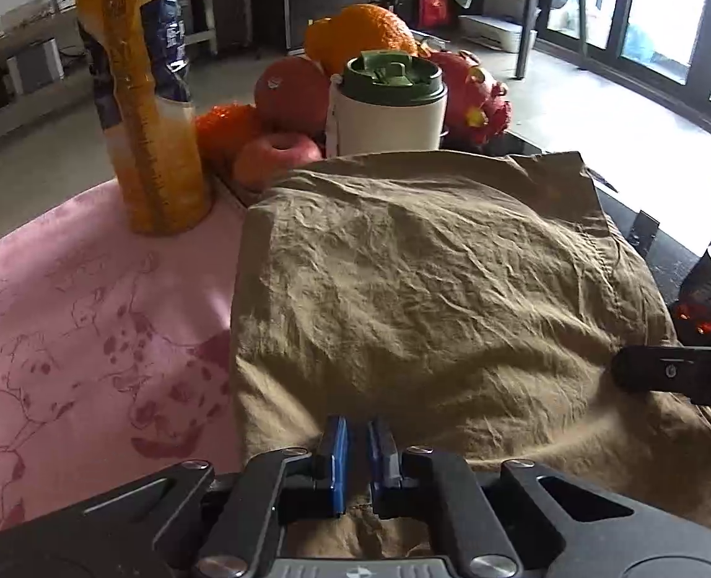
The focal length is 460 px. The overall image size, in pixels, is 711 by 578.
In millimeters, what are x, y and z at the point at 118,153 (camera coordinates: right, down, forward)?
(-203, -119, 348)

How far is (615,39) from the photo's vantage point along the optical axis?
6.650 feet

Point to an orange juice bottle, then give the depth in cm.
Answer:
(140, 78), 30.1 cm

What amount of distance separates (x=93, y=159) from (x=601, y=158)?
5.690 feet

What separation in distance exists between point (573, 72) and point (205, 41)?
1.880 metres

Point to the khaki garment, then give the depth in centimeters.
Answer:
[419,295], 18.5 centimeters

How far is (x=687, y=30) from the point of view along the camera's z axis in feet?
5.515

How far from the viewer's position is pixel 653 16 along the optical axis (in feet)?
5.875

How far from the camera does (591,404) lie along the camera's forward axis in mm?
165

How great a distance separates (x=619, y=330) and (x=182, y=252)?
0.342 m

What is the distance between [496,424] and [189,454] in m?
0.194

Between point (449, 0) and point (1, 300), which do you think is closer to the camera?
point (1, 300)

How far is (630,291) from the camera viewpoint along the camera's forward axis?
194 mm

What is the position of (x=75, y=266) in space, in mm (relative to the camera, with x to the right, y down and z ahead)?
(-264, -25, 378)

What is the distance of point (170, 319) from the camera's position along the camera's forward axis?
0.332m

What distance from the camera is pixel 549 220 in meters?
0.223

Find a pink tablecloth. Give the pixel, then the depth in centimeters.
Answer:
(17, 332), 32.1 centimeters

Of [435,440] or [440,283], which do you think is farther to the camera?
[440,283]

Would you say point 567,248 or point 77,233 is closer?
point 567,248

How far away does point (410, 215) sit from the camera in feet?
0.699
